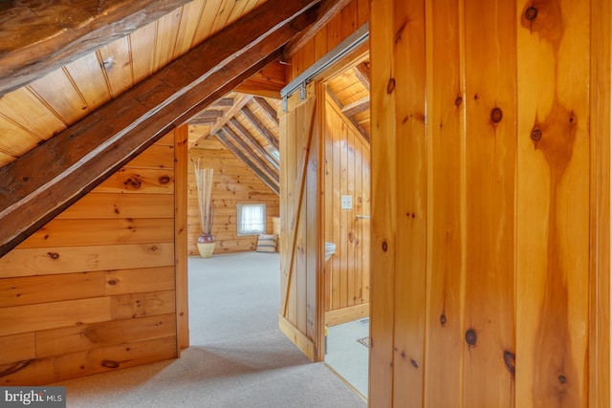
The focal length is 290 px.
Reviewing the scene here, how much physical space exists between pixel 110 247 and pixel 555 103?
242 centimetres

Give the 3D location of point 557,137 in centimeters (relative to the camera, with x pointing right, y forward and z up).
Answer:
(61, 70, 16)

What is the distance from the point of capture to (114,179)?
2.01m

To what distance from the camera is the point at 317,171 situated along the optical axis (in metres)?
2.13

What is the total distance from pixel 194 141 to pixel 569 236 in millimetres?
6601

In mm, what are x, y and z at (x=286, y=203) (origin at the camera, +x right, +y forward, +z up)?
(-178, 2662, 9)

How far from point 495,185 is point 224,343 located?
2.36 m

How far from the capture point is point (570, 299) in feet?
2.26

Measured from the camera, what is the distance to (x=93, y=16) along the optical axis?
41 centimetres

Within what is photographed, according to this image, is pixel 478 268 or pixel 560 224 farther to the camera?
pixel 478 268

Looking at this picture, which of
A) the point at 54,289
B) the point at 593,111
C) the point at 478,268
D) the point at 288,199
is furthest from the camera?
the point at 288,199

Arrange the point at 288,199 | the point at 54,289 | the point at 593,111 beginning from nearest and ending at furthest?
the point at 593,111
the point at 54,289
the point at 288,199

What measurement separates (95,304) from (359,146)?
257 centimetres

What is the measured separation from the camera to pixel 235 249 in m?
6.89

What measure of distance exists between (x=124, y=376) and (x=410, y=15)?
259cm

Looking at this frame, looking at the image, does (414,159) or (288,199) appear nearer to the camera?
(414,159)

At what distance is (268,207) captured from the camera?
7.40 m

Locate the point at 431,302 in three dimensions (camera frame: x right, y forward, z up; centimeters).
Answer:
(43, 99, -33)

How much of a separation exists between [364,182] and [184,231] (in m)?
1.81

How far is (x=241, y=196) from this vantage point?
7.09m

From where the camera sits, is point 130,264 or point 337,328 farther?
point 337,328

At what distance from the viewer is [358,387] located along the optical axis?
1.92 meters

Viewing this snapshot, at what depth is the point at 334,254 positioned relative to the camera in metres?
2.92
